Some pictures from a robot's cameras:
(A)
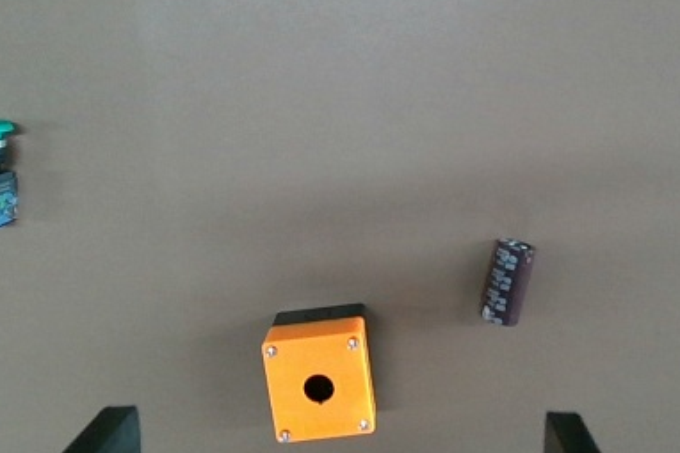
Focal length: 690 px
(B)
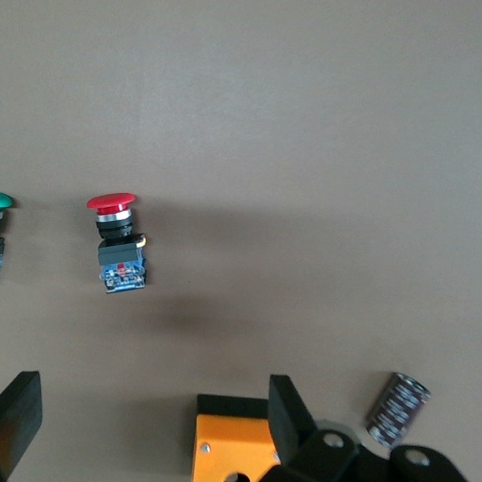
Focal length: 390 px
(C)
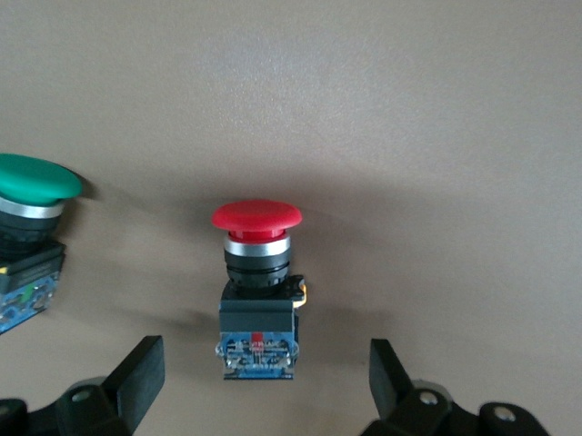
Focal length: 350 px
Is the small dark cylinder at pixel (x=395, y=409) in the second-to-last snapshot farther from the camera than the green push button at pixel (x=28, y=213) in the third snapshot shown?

Yes

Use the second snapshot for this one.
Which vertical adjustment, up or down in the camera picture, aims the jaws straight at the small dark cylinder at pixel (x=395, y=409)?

Down

